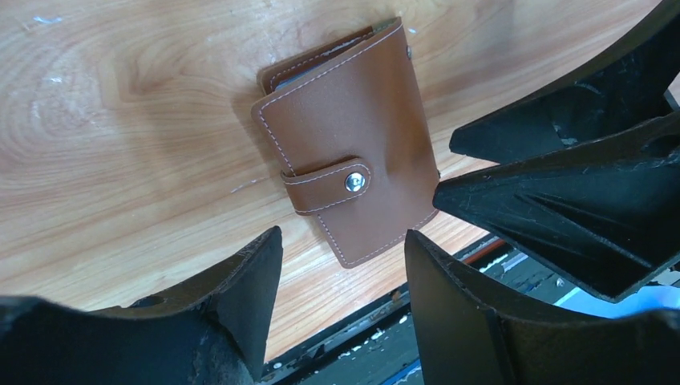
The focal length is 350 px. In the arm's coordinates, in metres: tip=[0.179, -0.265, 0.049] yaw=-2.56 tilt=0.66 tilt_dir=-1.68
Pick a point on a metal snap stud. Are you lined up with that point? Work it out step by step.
Metal snap stud: pixel (355, 180)
Where the gripper would land if lowered straight down: (321, 214)
Offset right in the picture ≈ 0.015 m
Offset up in the picture ≈ 0.018 m
Picture right, in the arm's axes = (cos(yaw), sin(yaw)) = (cos(-2.56), sin(-2.56)) = (-0.836, -0.549)
Picture up, in the arm's axes = (-sin(yaw), cos(yaw)) = (0.549, -0.836)
Move = offset right × picture right + offset up × picture up = 0.015 × (-0.836, -0.549) + 0.018 × (0.549, -0.836) = (-0.003, -0.023) m
Target = tip + move = (0.179, -0.265) + (-0.003, -0.023) = (0.176, -0.288) m
Distance to move = √((-0.003)² + (-0.023)²) = 0.023 m
Lined up (within 0.02 m)? 0.023 ≥ 0.02, so no
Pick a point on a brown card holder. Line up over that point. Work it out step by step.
Brown card holder: pixel (338, 115)
Where the gripper would land if lowered straight down: (321, 214)
Offset right in the picture ≈ 0.008 m
Offset up in the picture ≈ 0.047 m
Picture right, in the arm's axes = (cos(yaw), sin(yaw)) = (cos(-2.56), sin(-2.56)) = (-0.836, -0.549)
Picture up, in the arm's axes = (-sin(yaw), cos(yaw)) = (0.549, -0.836)
Move = offset right × picture right + offset up × picture up = 0.008 × (-0.836, -0.549) + 0.047 × (0.549, -0.836) = (0.019, -0.044) m
Target = tip + move = (0.179, -0.265) + (0.019, -0.044) = (0.198, -0.309) m
Distance to move = √(0.019² + (-0.044)²) = 0.048 m
Lined up to begin with (within 0.02 m)? 0.048 ≥ 0.02, so no
